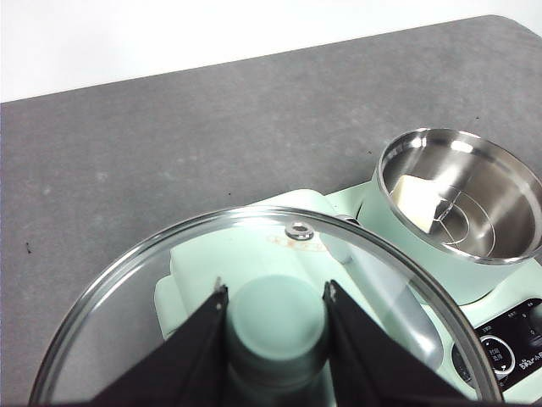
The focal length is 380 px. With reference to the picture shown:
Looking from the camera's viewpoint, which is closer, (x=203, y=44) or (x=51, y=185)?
(x=51, y=185)

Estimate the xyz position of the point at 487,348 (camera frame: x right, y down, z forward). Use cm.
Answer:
(18.2, 12.5, 33.6)

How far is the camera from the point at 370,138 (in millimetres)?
595

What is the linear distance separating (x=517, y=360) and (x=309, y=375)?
321 mm

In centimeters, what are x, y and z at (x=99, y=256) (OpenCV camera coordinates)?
(-19.5, 5.8, 42.5)

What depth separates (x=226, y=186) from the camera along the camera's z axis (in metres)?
0.505

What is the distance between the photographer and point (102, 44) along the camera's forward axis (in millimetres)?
567

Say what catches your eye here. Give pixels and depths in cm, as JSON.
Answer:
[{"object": "plain smooth bun", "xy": [418, 198], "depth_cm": 36.2}]

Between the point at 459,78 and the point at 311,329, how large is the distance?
75.7 centimetres

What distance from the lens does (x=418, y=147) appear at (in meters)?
0.390

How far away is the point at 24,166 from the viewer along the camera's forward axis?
493 millimetres

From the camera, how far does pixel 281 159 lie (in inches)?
21.49

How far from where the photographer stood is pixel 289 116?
1.995 feet

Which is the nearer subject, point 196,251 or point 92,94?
point 196,251

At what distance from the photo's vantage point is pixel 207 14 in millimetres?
606

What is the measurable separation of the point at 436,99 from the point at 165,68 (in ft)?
1.536

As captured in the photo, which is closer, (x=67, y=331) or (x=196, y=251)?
(x=67, y=331)

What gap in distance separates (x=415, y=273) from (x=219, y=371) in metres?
0.106
